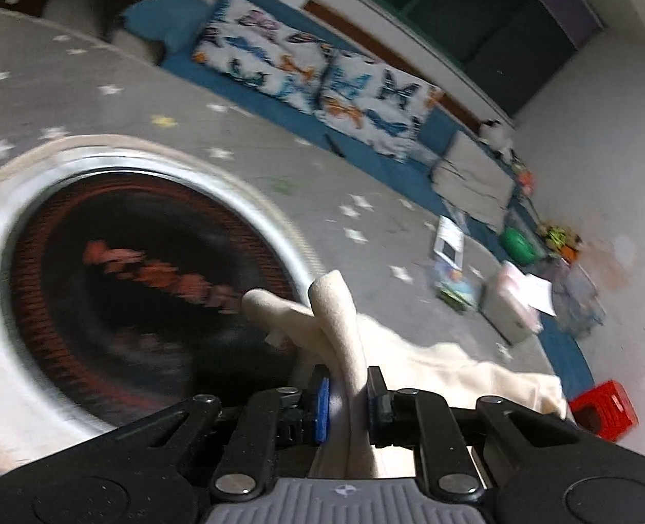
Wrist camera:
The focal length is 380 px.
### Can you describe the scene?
A gripper holds a cream cloth above a grey surface printed with stars. A large dark disc with a metallic rim and red lettering is on the left. Behind are a blue sofa with cushions, assorted items and a red basket.

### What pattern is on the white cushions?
Colourful butterflies

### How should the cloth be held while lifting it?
Firmly, without snagging or dragging it

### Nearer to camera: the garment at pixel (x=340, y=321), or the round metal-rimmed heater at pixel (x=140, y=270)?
garment

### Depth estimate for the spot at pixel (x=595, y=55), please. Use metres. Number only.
2.2

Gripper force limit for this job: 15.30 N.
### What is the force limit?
15.30 N

